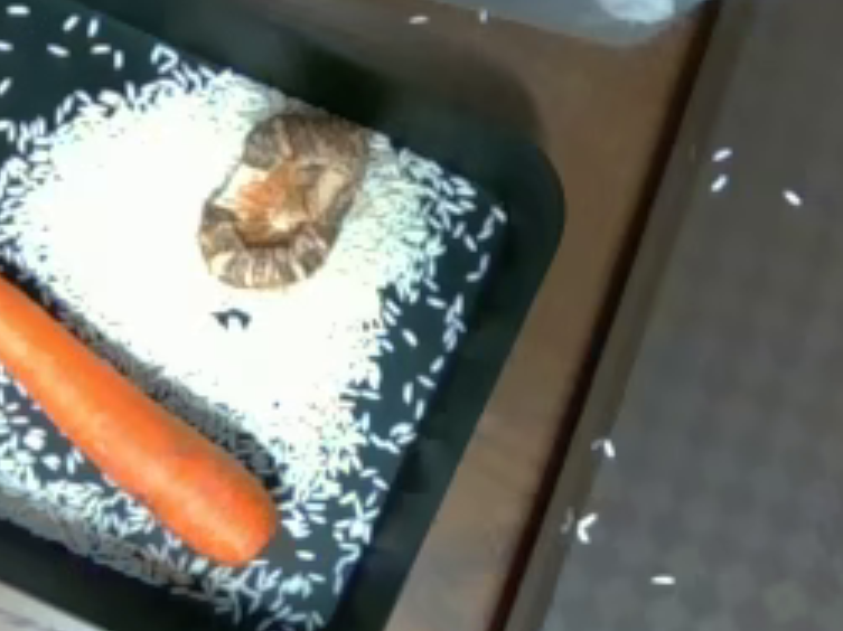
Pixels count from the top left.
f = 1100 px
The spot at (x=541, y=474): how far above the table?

Its height is 0.0 cm.

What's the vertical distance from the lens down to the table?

The camera is at 36.4 cm.

